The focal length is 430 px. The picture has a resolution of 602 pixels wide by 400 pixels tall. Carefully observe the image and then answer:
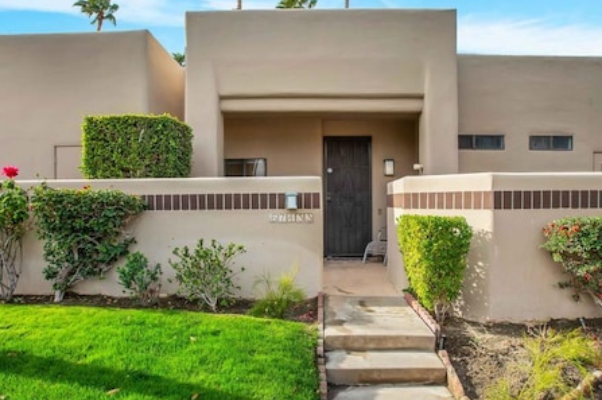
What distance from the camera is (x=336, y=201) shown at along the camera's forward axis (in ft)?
33.8

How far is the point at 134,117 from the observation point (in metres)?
7.20

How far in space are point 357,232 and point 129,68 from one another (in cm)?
612

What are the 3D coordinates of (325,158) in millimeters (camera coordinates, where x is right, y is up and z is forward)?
(606, 999, 10422)

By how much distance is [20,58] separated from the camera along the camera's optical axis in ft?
30.8

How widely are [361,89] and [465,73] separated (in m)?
2.82

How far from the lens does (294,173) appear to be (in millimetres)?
10182

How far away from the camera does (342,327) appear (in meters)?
5.14

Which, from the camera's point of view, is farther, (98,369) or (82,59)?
(82,59)

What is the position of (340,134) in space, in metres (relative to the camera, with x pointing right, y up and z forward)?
(0.96, 1.57, 10.35)

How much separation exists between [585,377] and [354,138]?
7309 millimetres

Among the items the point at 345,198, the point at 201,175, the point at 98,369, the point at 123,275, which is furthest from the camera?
the point at 345,198

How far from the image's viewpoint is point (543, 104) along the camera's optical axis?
32.2 ft

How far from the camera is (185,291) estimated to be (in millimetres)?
6192

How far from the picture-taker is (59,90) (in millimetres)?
9375

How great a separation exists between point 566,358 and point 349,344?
7.16 feet

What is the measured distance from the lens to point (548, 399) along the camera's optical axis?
376cm

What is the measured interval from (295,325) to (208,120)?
5.17 meters

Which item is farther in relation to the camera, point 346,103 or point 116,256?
point 346,103

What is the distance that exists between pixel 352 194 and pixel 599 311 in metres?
5.79

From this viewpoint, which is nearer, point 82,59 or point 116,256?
point 116,256

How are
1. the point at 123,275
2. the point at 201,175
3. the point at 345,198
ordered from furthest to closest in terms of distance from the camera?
1. the point at 345,198
2. the point at 201,175
3. the point at 123,275

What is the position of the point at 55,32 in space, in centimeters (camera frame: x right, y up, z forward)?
(-511, 349, 937)
